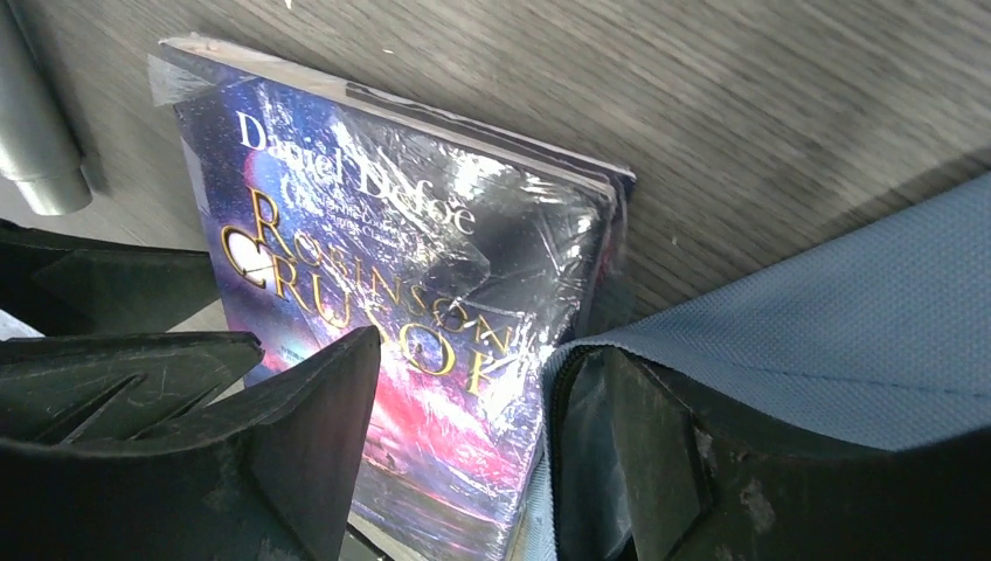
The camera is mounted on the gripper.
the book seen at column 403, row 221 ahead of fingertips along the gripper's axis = 2.0 centimeters.
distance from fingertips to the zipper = 2.8 centimeters.
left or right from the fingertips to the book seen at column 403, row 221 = Left.
